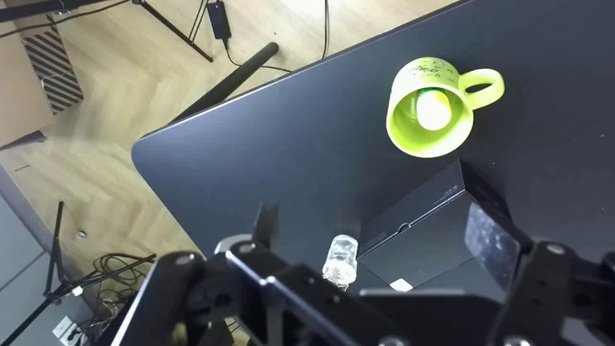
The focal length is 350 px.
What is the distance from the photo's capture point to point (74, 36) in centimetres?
143.3

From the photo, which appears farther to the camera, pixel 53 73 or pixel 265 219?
pixel 53 73

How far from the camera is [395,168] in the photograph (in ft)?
1.716

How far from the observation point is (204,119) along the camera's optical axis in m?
0.560

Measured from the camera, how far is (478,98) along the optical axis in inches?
14.04

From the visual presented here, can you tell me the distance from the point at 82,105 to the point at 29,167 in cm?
68.4

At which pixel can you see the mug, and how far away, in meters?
(425,72), 0.374 meters

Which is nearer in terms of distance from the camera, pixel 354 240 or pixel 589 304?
pixel 589 304

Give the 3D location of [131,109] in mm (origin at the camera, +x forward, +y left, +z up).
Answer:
(1568, 788, 289)

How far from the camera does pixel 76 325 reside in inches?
97.74

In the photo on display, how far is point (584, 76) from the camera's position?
0.398 m

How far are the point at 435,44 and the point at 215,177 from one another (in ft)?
1.333

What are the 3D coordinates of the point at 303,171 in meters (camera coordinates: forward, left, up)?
(0.567, 0.009, 0.005)

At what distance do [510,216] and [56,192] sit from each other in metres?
2.326

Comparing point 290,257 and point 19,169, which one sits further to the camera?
point 19,169

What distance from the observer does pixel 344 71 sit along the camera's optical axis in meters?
0.460

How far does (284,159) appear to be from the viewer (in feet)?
1.844

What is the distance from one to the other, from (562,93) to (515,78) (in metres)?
0.056
